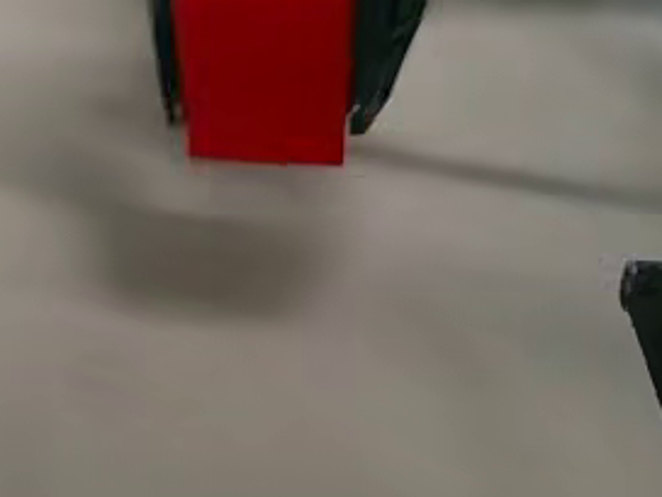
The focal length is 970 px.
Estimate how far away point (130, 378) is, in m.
0.197
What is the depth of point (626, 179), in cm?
24.3
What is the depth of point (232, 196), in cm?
24.5
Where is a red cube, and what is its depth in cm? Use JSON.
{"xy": [264, 32], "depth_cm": 18.4}
